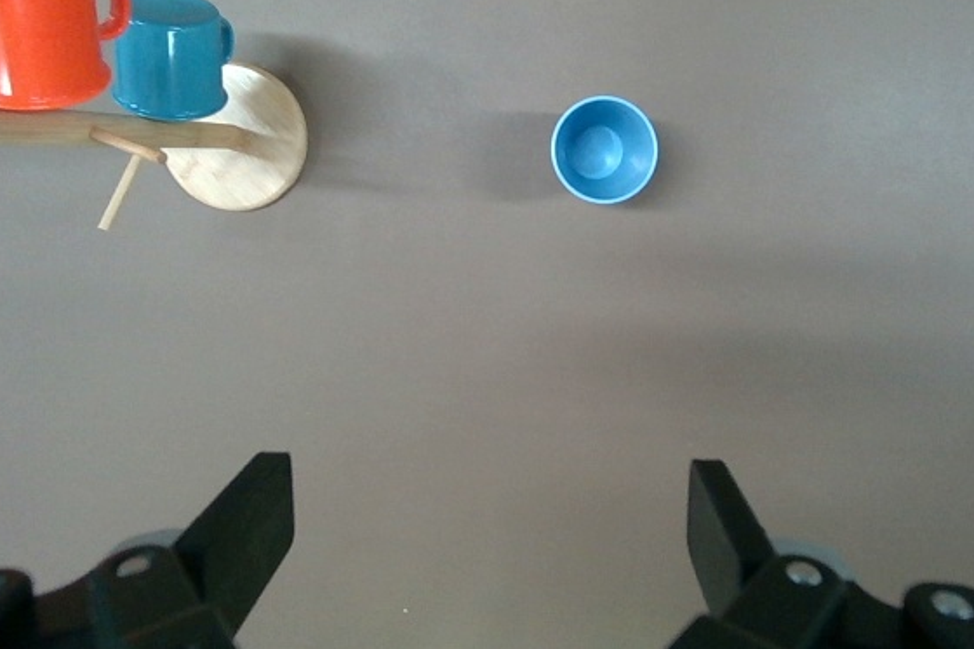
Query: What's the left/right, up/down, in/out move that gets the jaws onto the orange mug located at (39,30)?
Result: left by 0.23 m, up by 0.15 m, forward by 0.17 m
